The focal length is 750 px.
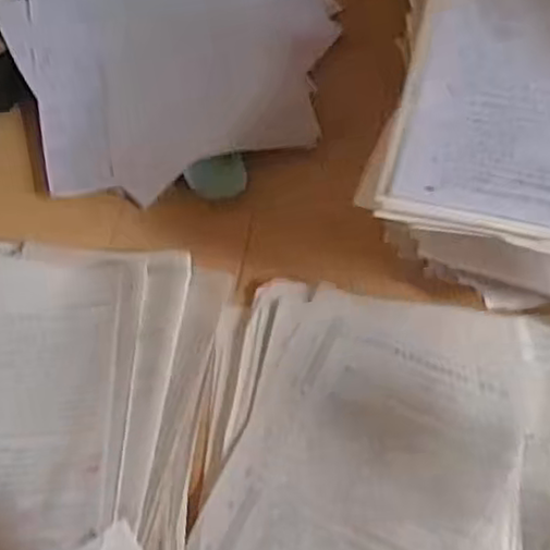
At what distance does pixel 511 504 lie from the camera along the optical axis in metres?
0.55

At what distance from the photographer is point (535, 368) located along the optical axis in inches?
23.21

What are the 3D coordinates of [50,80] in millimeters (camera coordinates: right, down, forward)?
(-222, -192, 724)

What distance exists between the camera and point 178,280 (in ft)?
1.93

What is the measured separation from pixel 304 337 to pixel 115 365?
15.2 centimetres

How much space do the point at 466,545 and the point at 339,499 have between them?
0.09m

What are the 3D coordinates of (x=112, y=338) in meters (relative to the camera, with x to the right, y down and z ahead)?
(-0.128, 0.050, 0.582)

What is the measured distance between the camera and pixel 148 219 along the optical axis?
67.7 cm

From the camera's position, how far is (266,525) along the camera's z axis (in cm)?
54.0

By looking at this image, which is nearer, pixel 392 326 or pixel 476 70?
pixel 476 70

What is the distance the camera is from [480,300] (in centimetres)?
60.7

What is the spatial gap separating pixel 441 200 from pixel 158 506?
0.933 ft

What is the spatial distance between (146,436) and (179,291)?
11.4 centimetres

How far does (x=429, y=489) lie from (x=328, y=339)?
13.6 cm

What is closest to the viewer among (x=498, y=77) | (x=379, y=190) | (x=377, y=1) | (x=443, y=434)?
(x=379, y=190)

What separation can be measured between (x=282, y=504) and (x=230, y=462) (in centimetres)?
4.9

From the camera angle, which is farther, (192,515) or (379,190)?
(192,515)

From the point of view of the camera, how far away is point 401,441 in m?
0.57

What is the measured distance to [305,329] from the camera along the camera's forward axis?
0.61 m

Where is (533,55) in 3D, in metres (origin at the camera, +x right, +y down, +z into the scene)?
(0.179, -0.153, 0.526)

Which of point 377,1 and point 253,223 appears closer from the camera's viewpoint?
point 253,223

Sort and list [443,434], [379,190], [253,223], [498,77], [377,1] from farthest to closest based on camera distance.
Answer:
1. [377,1]
2. [253,223]
3. [443,434]
4. [498,77]
5. [379,190]

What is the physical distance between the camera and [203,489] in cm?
55.8
